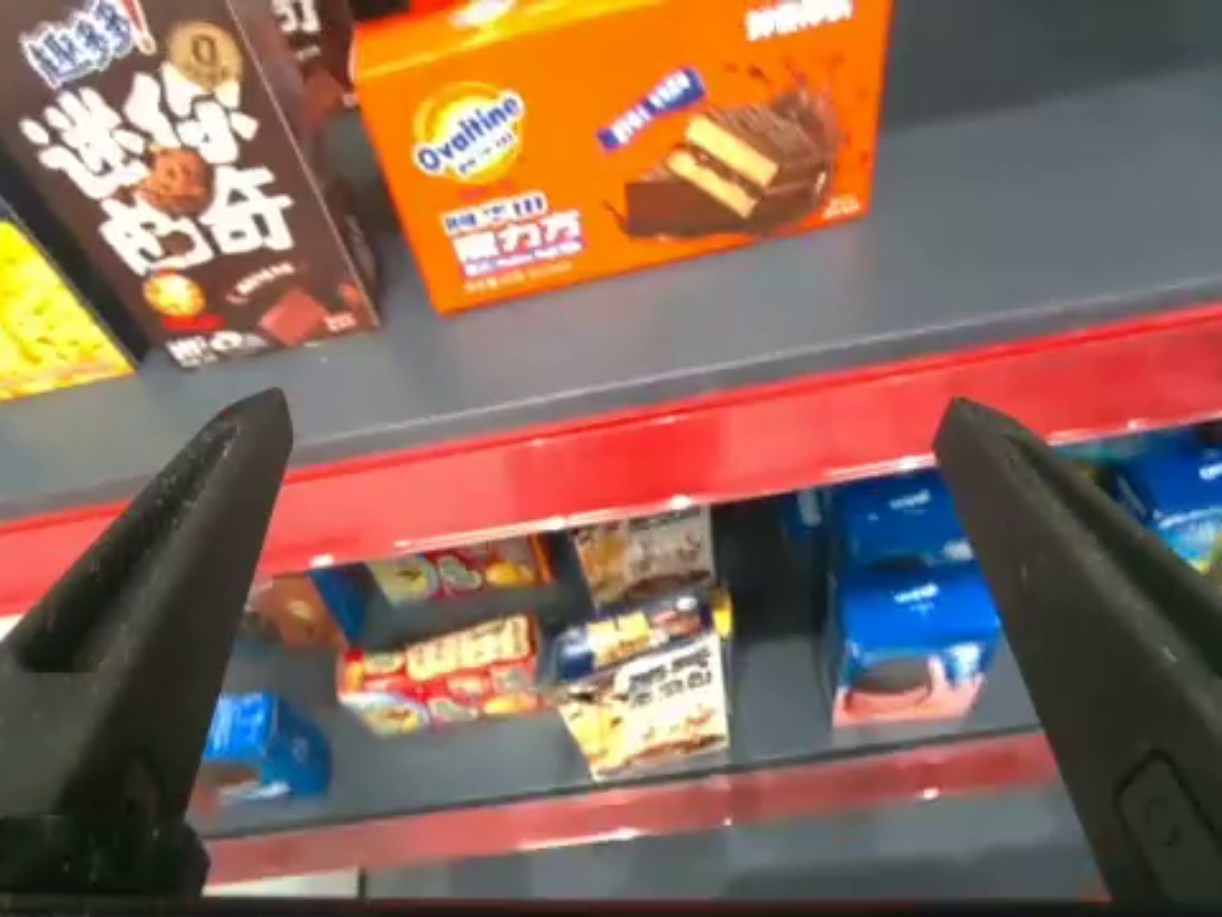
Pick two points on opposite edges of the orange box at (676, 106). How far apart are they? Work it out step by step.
Actual size ≈ 17.0 cm
Opposite edges: (385, 174), (884, 59)
Size in pixels = √((884 − 385)² + (174 − 59)²) = 512 px
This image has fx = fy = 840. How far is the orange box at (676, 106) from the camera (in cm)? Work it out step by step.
Depth = focal length × actual size / size in pixels = 840 × 17.0 / 512 = 27.9 cm
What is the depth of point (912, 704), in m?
0.583
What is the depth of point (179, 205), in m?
0.286
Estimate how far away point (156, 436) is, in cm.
32.5
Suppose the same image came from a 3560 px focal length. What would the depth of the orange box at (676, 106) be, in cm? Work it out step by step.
Depth = focal length × actual size / size in pixels = 3560 × 17.0 / 512 = 118.2 cm
